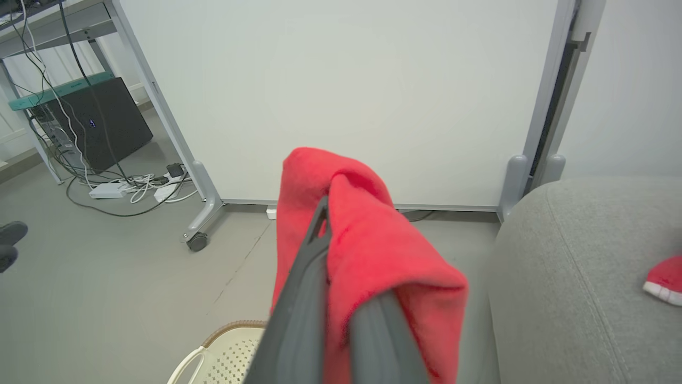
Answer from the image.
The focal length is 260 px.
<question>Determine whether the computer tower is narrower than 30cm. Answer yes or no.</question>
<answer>No.</answer>
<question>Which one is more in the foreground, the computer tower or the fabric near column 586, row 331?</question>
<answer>The fabric.</answer>
